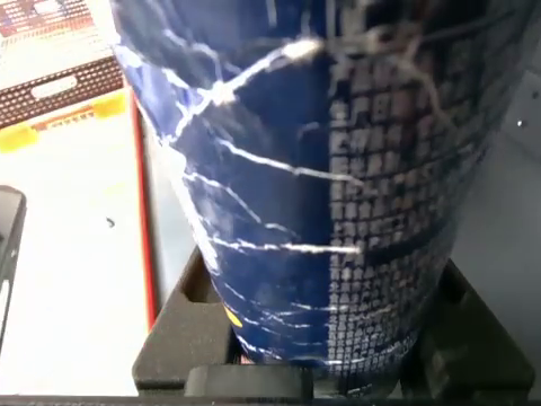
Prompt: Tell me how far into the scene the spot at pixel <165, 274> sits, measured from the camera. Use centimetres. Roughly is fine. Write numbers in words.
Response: Twenty-six centimetres.

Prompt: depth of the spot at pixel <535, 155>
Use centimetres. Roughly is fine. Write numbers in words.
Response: Twenty-six centimetres.

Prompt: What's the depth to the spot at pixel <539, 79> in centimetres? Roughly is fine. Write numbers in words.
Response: Twenty-four centimetres.

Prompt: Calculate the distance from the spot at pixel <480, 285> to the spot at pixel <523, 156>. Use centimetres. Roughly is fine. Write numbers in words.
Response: Eleven centimetres.

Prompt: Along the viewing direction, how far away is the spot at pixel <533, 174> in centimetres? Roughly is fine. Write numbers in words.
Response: Twenty-six centimetres.

